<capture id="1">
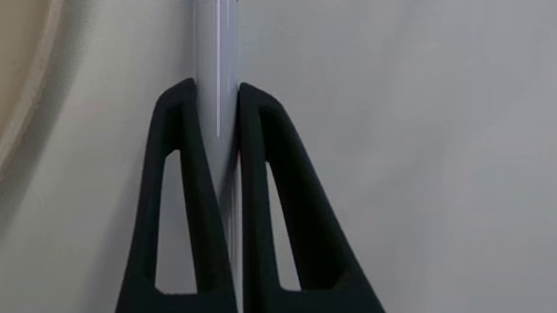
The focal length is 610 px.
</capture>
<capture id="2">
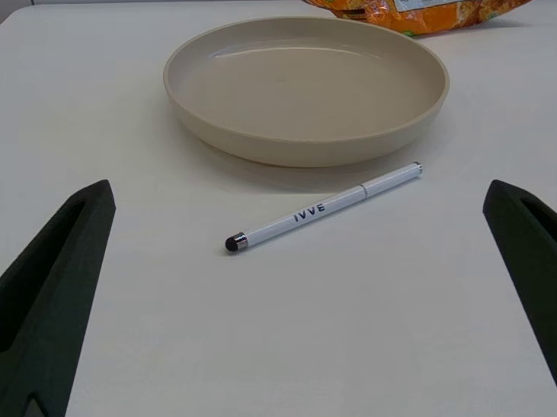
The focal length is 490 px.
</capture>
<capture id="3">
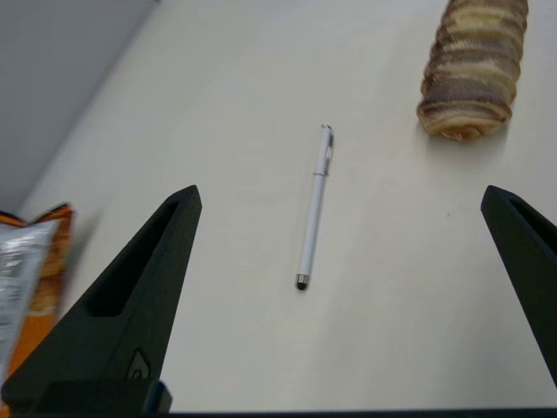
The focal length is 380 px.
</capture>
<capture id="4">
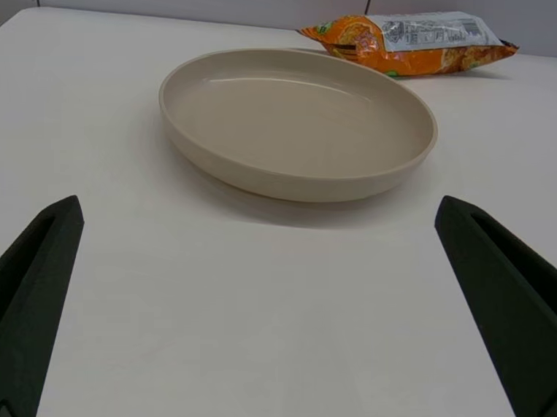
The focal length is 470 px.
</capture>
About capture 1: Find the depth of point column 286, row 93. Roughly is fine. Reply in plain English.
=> About 16 centimeters.
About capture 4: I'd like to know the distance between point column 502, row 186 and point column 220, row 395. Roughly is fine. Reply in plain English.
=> They're about 28 centimeters apart.
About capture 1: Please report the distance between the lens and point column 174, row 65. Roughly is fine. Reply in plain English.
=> Around 15 centimeters.
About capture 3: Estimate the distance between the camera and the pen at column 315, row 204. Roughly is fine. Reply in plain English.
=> Looks like 30 centimeters.
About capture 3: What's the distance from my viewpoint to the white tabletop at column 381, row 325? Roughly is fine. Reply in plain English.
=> 25 centimeters, roughly.
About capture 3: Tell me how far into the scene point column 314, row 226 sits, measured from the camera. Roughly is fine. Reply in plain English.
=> Roughly 29 centimeters from the viewpoint.
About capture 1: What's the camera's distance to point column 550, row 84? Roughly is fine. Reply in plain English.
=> About 18 centimeters from the camera.
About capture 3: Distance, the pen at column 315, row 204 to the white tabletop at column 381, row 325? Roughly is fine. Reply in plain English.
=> Somewhere around 10 centimeters.
